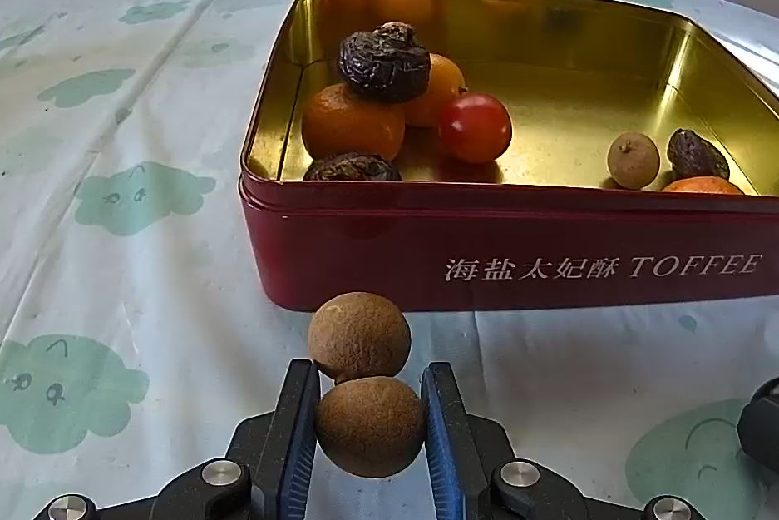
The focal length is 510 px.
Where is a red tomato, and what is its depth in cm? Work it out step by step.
Location: (473, 127)
Opposite edges: (454, 100), (496, 157)
Apparent size = √((496 − 454)² + (157 − 100)²) = 71 px
Physical size ≈ 2.9 cm
Distance = focal length × physical size ÷ apparent size = 510 × 2.9 ÷ 71 = 20.8 cm
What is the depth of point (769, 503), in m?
0.107
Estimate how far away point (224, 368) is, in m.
0.148
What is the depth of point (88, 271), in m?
0.174
